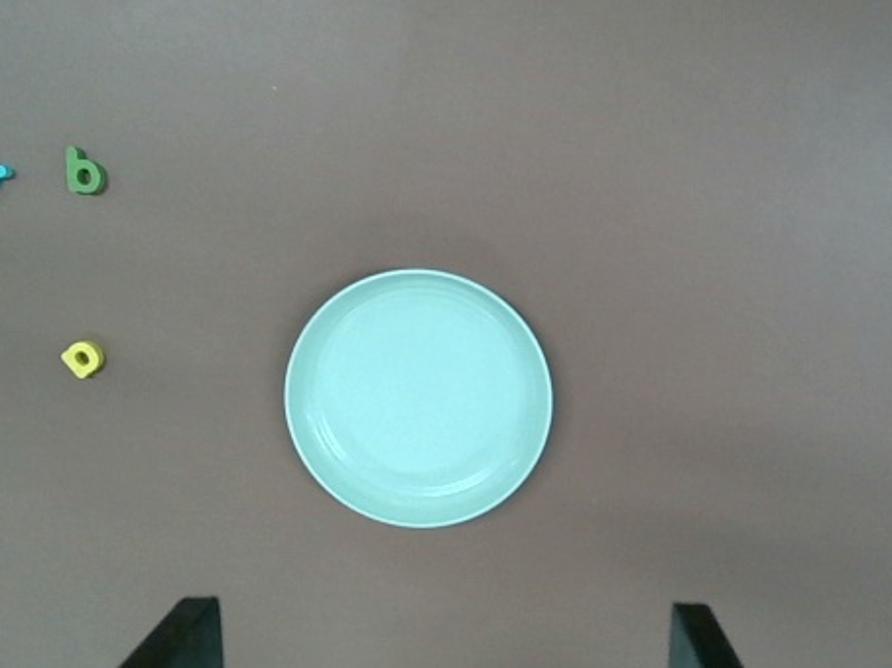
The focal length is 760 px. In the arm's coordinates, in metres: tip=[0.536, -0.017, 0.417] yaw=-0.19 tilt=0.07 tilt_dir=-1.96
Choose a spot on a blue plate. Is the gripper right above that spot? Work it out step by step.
Blue plate: at (416, 387)
Spot straight below the gripper: (489, 323)
Error right in the image ≈ -0.058 m
Error up in the image ≈ -0.050 m
Image right, in the arm's axes = (cos(yaw), sin(yaw)) = (cos(-0.19), sin(-0.19)) = (0.982, -0.189)
Image up, in the arm's axes = (-sin(yaw), cos(yaw)) = (0.189, 0.982)
Move = error right · image right + error up · image up = -0.058 · (0.982, -0.189) + (-0.050) · (0.189, 0.982) = (-0.066, -0.038) m
Target = tip + move = (0.536, -0.017) + (-0.066, -0.038) = (0.470, -0.055) m
Length of the move = √((-0.066)² + (-0.038)²) = 0.076 m
Lined up (within 0.02 m)? 0.076 ≥ 0.02, so no
